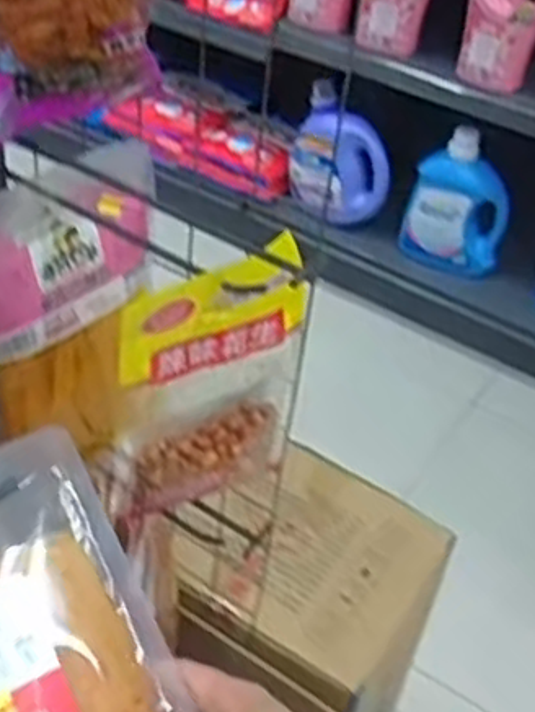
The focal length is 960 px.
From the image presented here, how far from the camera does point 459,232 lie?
1.931 metres

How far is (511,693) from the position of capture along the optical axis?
1419 millimetres

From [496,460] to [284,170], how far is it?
29.39 inches

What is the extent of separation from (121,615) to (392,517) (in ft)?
2.344

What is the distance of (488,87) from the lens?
5.727ft

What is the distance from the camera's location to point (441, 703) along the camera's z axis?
4.760ft

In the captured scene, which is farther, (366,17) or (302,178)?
(302,178)

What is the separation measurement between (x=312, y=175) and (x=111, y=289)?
1.371m

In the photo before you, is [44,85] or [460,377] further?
[460,377]

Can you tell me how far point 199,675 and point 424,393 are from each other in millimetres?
1595

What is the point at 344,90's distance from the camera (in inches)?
75.34

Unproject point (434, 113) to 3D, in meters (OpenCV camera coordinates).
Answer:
(0.318, -0.464, 1.838)

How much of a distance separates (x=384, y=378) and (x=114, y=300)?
139.3cm

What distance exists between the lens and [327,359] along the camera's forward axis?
2.073 meters

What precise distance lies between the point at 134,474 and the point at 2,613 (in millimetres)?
227

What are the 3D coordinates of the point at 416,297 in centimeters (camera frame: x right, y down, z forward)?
(31.1, -12.4, 203.5)

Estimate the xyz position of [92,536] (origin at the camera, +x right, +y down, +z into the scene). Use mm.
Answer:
(-89, 91, 484)

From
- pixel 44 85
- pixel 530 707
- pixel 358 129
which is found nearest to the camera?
pixel 44 85

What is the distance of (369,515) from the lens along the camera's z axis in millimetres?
1154

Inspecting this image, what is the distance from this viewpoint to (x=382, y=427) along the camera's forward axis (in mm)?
2064

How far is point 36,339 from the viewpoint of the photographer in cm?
67.2

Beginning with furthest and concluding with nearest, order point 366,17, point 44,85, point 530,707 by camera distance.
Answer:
point 366,17 > point 530,707 > point 44,85
